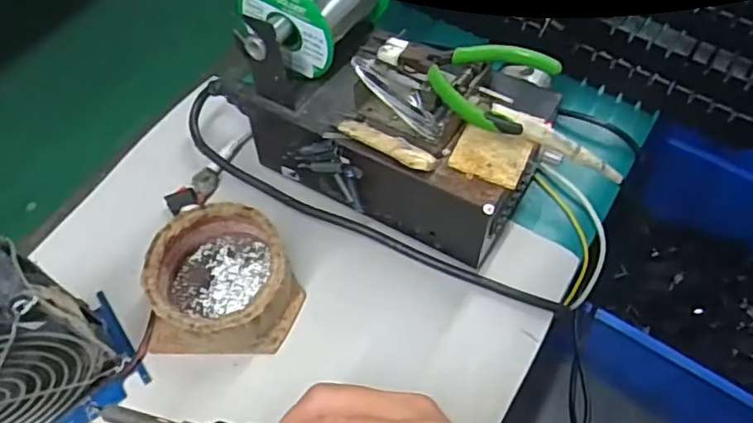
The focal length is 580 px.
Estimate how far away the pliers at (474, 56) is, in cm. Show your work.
Edge pixels: (386, 40), (558, 74)
Real span across the view ≈ 10.3 cm
Span in pixels = √((558 − 386)² + (74 − 40)²) = 175 px
Depth = focal length × real span / span in pixels = 580 × 10.3 / 175 = 34.1 cm
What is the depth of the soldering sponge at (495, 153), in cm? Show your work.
Edge pixels: (457, 141), (525, 168)
Real span across the view ≈ 4.3 cm
Span in pixels = √((525 − 457)² + (168 − 141)²) = 73 px
Depth = focal length × real span / span in pixels = 580 × 4.3 / 73 = 34.2 cm
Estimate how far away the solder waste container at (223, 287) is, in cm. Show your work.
Edge pixels: (142, 286), (301, 286)
Real span across the view ≈ 10.0 cm
Span in pixels = 301 − 142 = 159 px
Depth = focal length × real span / span in pixels = 580 × 10.0 / 159 = 36.5 cm
